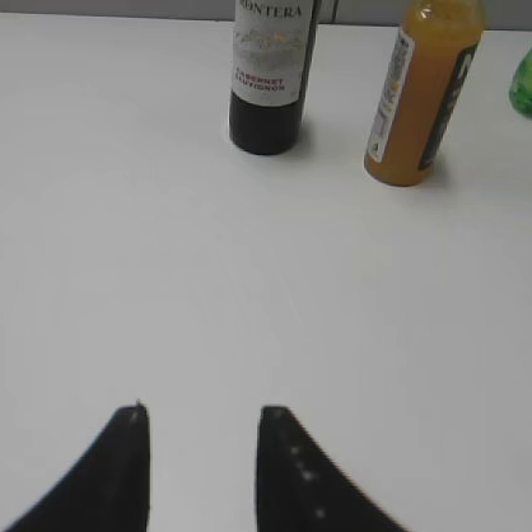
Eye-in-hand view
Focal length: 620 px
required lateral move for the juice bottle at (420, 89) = Right.
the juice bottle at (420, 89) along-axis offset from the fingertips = 13 inches.
